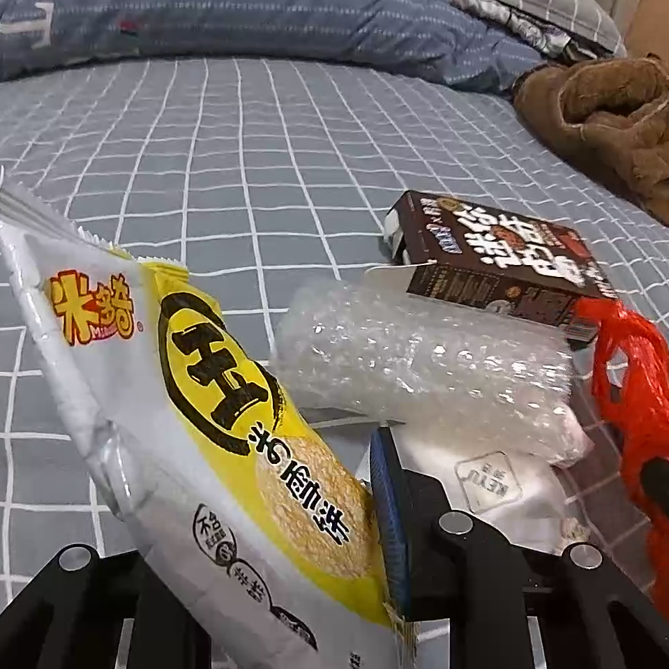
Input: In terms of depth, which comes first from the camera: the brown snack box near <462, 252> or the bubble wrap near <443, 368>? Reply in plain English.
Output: From the camera's viewpoint, the closer of the brown snack box near <462, 252> and the bubble wrap near <443, 368> is the bubble wrap.
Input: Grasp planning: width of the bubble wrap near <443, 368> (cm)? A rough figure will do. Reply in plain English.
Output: The real width of the bubble wrap near <443, 368> is roughly 6 cm.
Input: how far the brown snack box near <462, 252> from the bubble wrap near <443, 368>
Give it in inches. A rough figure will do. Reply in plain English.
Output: Going straight from the brown snack box near <462, 252> to the bubble wrap near <443, 368> covers 4 in.
